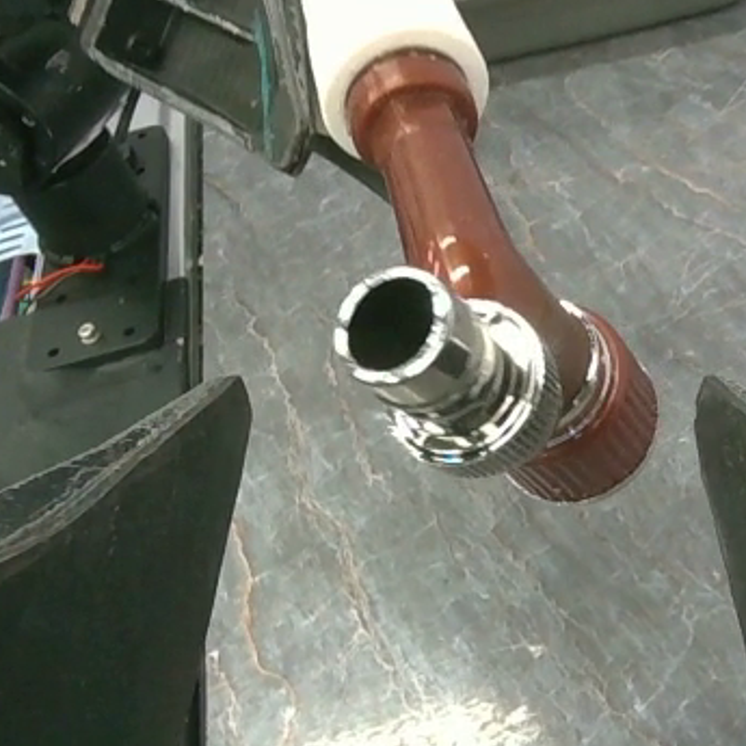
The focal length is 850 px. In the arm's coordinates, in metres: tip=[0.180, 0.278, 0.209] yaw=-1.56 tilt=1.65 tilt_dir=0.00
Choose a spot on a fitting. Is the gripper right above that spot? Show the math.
Fitting: pixel (465, 377)
Spot straight below the gripper: (543, 744)
Error right in the picture ≈ 0.005 m, ignoring height (the point only appears left of the landing spot because of the viewpoint)
Error up in the picture ≈ -0.028 m, ignoring height (the point only appears above the landing spot because of the viewpoint)
Picture right, in the arm's axes = (cos(yaw), sin(yaw)) = (cos(-1.56), sin(-1.56)) = (0.011, -1.000)
Picture up, in the arm's axes = (-sin(yaw), cos(yaw)) = (1.000, 0.011)
Move = error right × picture right + error up × picture up = 0.005 × (0.011, -1.000) + (-0.028) × (1.000, 0.011) = (-0.028, -0.005) m
Goal = tip + move = (0.180, 0.278) + (-0.028, -0.005) = (0.152, 0.273) m
Length of the move = √((-0.028)² + (-0.005)²) = 0.028 m
Lined up (within 0.02 m)? 0.028 ≥ 0.02, so no
